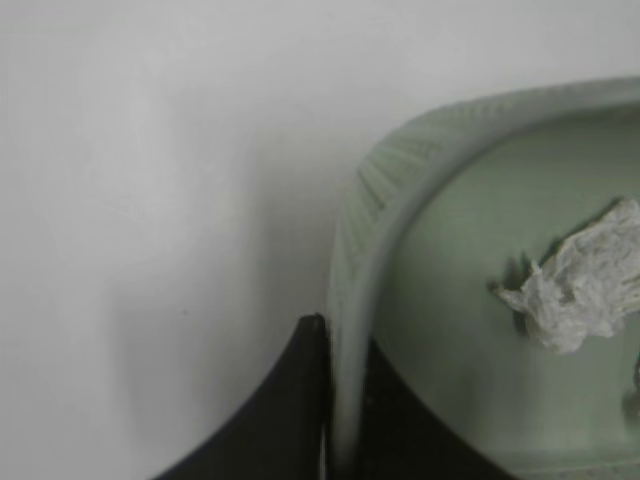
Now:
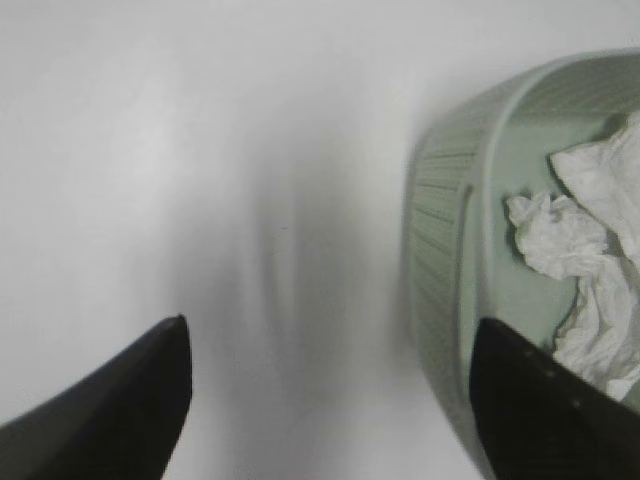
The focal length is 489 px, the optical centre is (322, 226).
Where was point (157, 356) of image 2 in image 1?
on the gripper
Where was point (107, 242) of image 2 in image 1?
out of view
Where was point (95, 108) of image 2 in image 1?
out of view
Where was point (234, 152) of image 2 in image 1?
out of view
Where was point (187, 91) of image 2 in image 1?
out of view
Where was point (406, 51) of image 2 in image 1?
out of view
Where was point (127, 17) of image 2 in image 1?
out of view
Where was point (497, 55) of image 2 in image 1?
out of view
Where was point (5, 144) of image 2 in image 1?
out of view
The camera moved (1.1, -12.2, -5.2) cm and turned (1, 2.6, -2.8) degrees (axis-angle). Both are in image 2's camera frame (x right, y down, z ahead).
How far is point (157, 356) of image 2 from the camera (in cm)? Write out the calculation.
In image 1: it moves with the camera, so can't triangulate
Depth by eye ≈ 9.8 cm
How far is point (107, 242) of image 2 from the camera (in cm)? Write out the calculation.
In image 1: out of view, so can't triangulate
Depth by eye ≈ 19.7 cm
